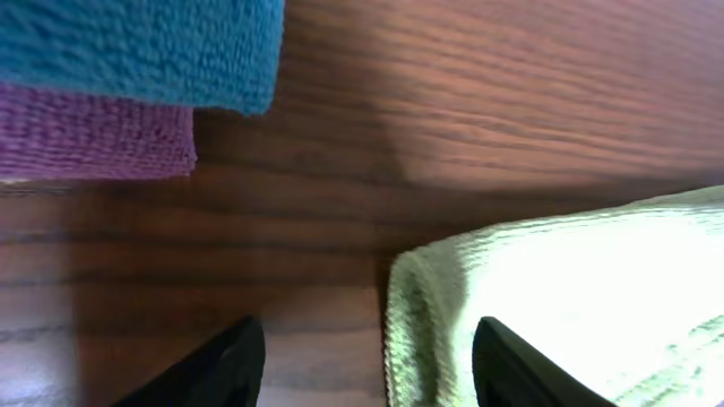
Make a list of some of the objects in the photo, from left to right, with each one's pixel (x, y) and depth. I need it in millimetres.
1. purple towel: [44, 135]; 57 mm
2. blue towel: [209, 53]; 56 mm
3. white towel: [628, 300]; 155 mm

